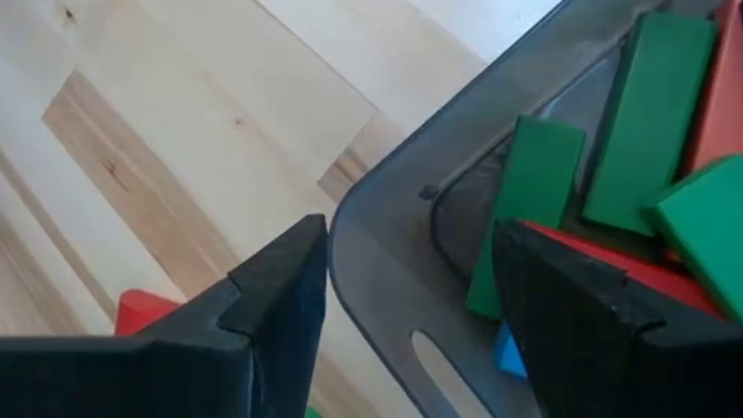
Estimate the distance between the camera and the green block @ (666, 55). Answer in a sentence.

The image puts the green block @ (666, 55) at a depth of 15.9 cm.

